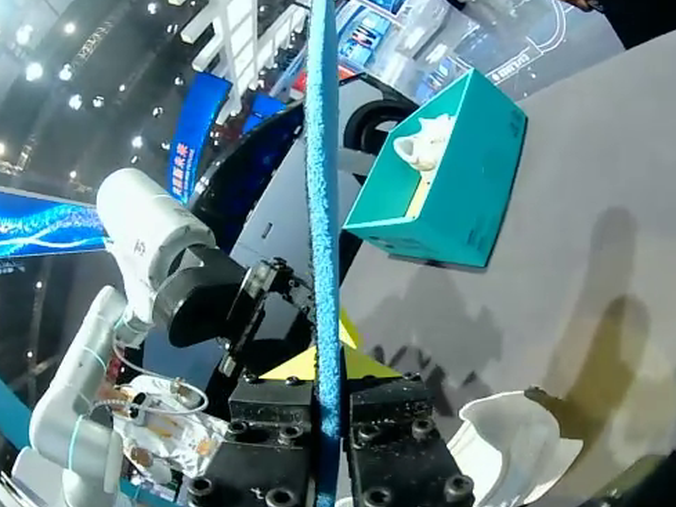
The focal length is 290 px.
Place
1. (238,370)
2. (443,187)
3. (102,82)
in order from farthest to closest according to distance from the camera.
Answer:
(102,82), (443,187), (238,370)

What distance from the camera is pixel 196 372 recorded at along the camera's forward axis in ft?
7.76

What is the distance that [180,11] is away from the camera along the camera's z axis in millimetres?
3463

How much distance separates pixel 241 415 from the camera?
7.3 cm

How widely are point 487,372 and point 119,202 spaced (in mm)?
487

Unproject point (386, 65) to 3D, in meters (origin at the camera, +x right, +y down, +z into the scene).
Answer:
(1.076, -4.059, 5.358)

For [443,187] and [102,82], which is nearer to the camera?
[443,187]

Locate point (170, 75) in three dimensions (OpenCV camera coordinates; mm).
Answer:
(-3411, -3621, 4451)

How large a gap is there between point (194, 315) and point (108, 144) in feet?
20.05

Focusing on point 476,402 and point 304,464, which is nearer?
point 304,464

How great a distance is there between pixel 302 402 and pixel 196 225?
26.5 centimetres

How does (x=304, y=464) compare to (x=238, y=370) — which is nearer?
(x=304, y=464)

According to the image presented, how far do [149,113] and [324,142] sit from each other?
6.53m

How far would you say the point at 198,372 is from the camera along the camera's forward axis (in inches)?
93.26

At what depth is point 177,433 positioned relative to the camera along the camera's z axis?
1063mm

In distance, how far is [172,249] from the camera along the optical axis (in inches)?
10.33

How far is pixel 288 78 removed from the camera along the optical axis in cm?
571.1

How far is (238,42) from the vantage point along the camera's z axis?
17.167ft

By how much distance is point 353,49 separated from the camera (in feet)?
18.05

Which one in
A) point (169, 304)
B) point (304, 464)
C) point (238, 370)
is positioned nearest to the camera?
point (304, 464)

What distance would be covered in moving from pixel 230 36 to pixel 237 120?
7.287ft

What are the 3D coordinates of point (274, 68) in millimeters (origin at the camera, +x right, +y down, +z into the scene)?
(-1440, -4229, 5633)

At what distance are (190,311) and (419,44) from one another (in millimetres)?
6393
